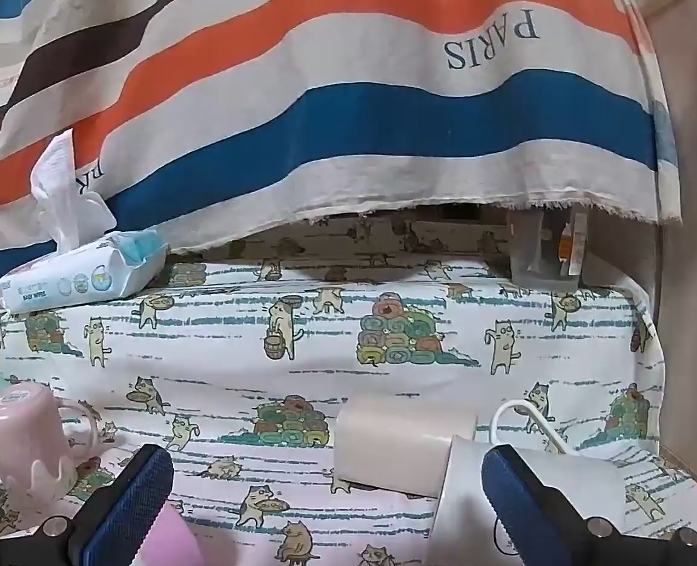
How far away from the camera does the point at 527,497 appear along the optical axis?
7.5 cm

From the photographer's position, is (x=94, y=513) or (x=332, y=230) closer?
(x=94, y=513)

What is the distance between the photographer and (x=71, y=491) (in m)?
0.223

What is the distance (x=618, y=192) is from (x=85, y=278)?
0.502m

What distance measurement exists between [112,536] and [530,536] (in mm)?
100

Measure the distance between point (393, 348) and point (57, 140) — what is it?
420 mm

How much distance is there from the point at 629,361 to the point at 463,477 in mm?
311

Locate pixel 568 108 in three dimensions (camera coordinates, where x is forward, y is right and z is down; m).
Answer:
(0.245, 0.180, -0.151)

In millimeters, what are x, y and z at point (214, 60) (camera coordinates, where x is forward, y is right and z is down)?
(326, -134, -242)

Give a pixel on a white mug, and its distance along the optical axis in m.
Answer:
[465,511], 0.153 m

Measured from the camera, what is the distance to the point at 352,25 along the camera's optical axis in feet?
0.892

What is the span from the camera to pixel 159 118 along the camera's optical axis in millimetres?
351

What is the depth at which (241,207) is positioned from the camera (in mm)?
372

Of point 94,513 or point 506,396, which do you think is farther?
point 506,396

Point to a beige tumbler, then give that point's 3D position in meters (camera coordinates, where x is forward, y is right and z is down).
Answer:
(390,445), at (0.250, 0.031, 0.117)

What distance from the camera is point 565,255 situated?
1.006 feet

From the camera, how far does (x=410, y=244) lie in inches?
18.68

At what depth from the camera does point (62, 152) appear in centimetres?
30.0

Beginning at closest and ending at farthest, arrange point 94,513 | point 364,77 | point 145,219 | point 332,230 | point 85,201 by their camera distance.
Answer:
point 94,513 < point 364,77 < point 85,201 < point 145,219 < point 332,230

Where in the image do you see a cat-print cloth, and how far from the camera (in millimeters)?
(269, 342), 312 millimeters
